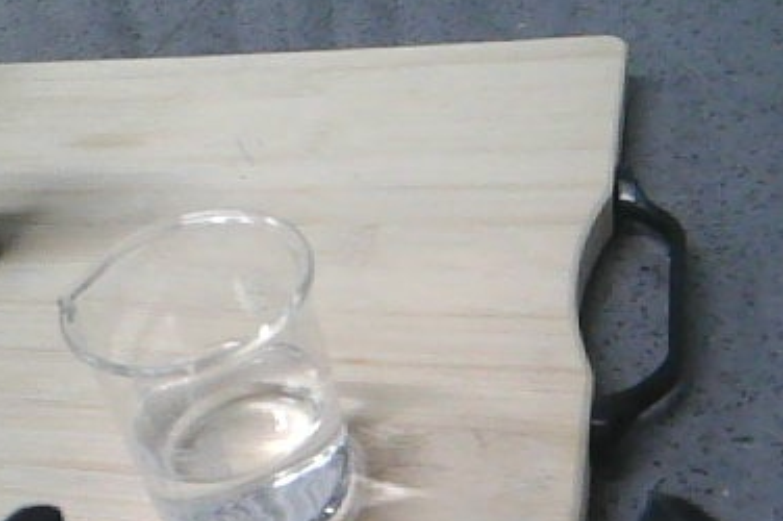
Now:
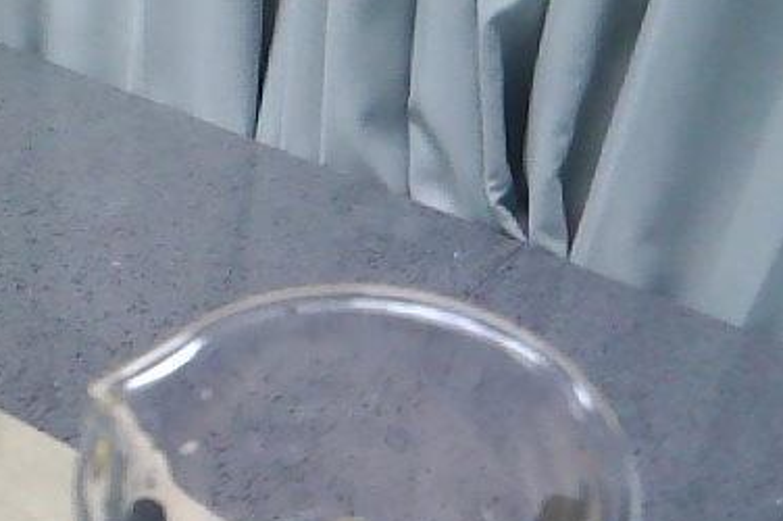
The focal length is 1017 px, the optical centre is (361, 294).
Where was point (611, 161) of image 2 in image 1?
out of view
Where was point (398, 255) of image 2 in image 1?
out of view
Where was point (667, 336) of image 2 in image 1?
out of view
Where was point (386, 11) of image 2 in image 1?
out of view
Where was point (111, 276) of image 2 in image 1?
out of view
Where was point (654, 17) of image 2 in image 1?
out of view
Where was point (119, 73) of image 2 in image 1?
out of view
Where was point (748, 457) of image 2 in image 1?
out of view
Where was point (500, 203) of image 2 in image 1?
out of view
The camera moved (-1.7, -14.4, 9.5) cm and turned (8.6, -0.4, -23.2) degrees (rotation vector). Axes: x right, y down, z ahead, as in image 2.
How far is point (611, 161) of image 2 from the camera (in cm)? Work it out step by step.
In image 1: out of view, so can't triangulate
Estimated depth ≈ 57.3 cm
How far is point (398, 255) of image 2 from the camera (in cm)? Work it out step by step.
In image 1: out of view, so can't triangulate
Estimated depth ≈ 58.1 cm
